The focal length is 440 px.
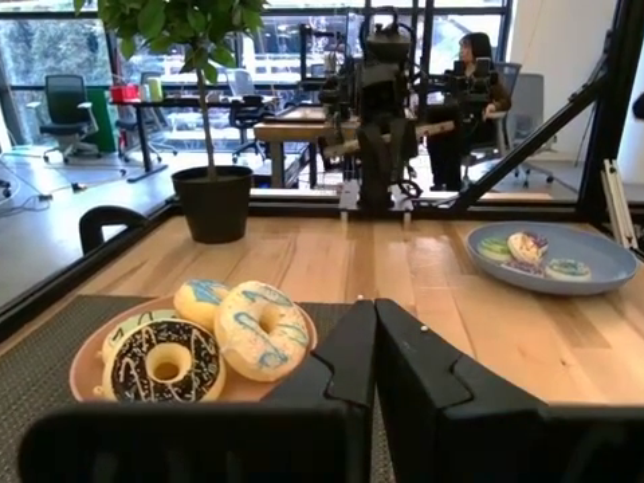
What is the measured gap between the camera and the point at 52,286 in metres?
0.493

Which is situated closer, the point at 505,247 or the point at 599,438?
the point at 599,438

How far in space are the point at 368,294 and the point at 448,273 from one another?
12.1 cm

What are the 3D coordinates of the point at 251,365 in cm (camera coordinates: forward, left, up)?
(32.1, 5.1, -9.1)

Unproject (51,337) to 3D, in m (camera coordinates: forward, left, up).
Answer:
(0.424, 0.260, -0.092)

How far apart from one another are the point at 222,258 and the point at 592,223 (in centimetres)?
60.9

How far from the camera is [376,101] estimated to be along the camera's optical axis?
551mm

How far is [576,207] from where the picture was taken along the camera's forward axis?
736 millimetres

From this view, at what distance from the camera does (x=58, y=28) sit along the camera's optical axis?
14.367 feet

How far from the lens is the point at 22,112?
456.9 cm

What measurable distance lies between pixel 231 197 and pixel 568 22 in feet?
14.870

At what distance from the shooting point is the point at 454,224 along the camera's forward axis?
2.357 feet

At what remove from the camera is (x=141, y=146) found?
4.523 m

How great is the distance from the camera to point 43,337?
424mm

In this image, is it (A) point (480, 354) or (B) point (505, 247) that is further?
(B) point (505, 247)

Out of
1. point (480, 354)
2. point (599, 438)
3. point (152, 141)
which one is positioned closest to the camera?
point (599, 438)

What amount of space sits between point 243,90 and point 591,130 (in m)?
3.697

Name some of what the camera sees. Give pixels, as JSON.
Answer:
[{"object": "pink plate", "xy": [93, 369]}]
